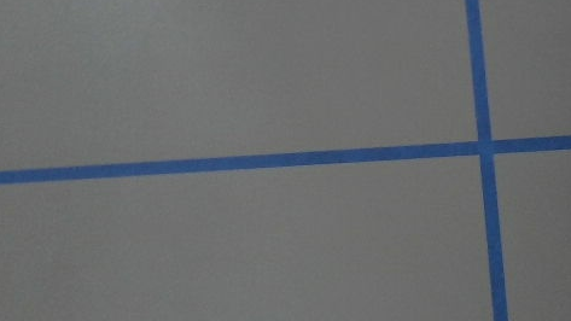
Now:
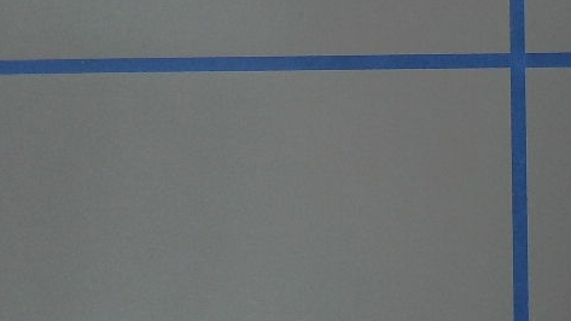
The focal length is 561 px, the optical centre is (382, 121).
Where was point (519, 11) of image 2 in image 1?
[484, 100]
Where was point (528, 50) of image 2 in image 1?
[494, 137]
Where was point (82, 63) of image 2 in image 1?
[72, 172]
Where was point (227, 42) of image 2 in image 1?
[209, 145]
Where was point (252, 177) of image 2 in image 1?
[238, 275]
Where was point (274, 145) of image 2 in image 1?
[257, 242]
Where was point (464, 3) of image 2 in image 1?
[431, 95]
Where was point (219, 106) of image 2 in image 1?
[203, 207]
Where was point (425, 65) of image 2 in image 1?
[398, 157]
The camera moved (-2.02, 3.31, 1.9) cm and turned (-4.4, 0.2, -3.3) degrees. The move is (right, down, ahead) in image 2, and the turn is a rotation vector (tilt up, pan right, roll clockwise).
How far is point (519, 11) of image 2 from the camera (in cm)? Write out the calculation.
In image 1: (484, 100)
Lens distortion: small
With the camera's turn undone = (484, 100) rotated by (4.4, -0.2, 3.3) degrees = (485, 63)
Parallax in y = 63 - 11 = 52 px
Pixels from centre = 63 - 121 = -58 px
Depth = (focal length × move down - pixels from centre × move ahead) / parallax = (561 × 3.31 - (-58) × 1.9) / 52 = (1856.91 - (-110.2)) / 52 = 1967.11 / 52 = 37.8 cm
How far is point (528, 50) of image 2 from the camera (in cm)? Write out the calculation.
In image 1: (494, 137)
Lens distortion: small
With the camera's turn undone = (494, 137) rotated by (4.4, -0.2, 3.3) degrees = (492, 100)
Parallax in y = 100 - 50 = 50 px
Pixels from centre = 100 - 121 = -21 px
Depth = (focal length × move down - pixels from centre × move ahead) / parallax = (561 × 3.31 - (-21) × 1.9) / 50 = (1856.91 - (-39.9)) / 50 = 1896.81 / 50 = 37.9 cm
